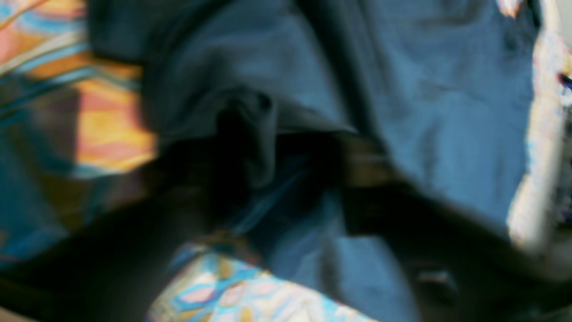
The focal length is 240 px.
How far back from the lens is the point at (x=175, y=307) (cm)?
10.4 cm.
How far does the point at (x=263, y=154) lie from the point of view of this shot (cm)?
10.2 cm.
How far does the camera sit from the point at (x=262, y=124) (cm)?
10.0 cm.
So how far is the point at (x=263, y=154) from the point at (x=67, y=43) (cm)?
7.2 cm.
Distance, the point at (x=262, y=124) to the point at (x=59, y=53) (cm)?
6.7 cm.
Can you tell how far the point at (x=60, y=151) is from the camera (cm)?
7.4 cm.
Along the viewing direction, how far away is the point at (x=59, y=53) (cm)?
7.3 cm.
